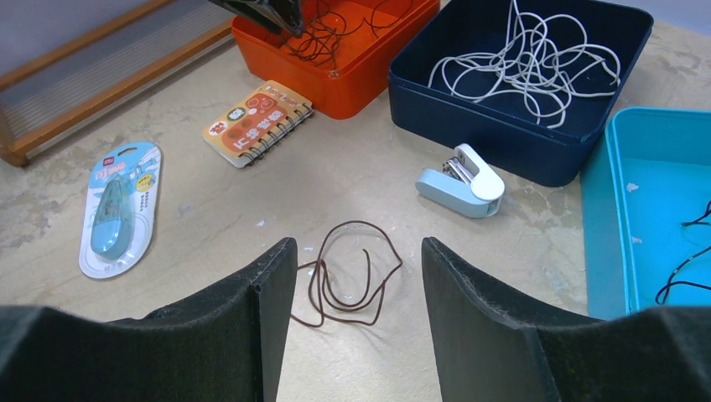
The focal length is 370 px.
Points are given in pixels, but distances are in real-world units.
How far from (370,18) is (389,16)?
0.03 meters

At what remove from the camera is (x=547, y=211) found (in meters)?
0.30

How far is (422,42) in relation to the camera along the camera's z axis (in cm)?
36.4

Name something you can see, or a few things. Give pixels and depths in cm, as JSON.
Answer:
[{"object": "teal tray", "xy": [604, 193], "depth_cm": 25.6}, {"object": "navy tray", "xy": [503, 138], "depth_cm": 29.7}]

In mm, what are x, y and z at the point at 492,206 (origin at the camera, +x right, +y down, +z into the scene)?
(104, 0, 292)

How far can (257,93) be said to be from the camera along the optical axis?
0.42 meters

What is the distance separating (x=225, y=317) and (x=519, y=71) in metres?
0.41

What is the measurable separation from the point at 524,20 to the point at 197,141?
1.258 feet

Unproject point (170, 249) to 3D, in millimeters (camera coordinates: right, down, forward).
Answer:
(-173, 39, 328)

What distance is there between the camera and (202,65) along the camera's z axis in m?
0.48

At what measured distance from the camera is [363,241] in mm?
305

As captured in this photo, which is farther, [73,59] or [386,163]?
[73,59]

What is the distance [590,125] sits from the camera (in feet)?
1.09

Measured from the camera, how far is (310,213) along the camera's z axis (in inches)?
12.91

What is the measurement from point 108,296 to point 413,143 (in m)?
0.31

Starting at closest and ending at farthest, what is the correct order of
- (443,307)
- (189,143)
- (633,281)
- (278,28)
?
(443,307), (633,281), (278,28), (189,143)

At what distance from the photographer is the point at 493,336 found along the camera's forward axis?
0.07m

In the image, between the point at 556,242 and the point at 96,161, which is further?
the point at 96,161
